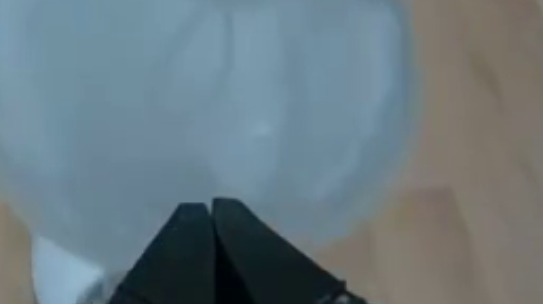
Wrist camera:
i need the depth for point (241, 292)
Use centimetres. 8.1
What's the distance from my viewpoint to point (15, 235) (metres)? 0.274
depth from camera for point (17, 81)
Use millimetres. 127
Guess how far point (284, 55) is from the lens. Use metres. 0.140
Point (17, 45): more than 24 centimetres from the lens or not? no
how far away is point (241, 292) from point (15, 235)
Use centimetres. 21.9
